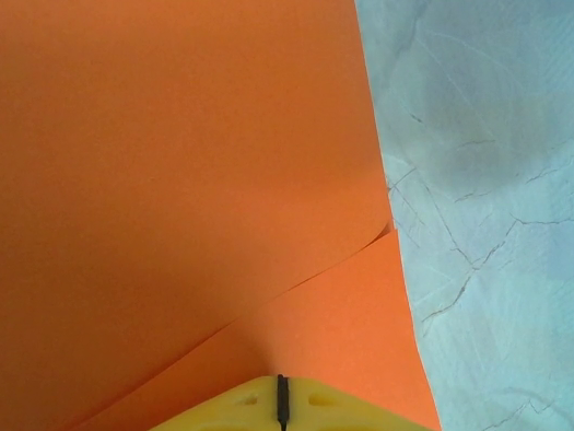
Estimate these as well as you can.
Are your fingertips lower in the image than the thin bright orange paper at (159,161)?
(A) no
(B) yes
B
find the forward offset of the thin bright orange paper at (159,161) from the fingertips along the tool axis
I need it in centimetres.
0.5 centimetres
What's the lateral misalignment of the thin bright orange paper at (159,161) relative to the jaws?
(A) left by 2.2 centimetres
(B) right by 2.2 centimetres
A
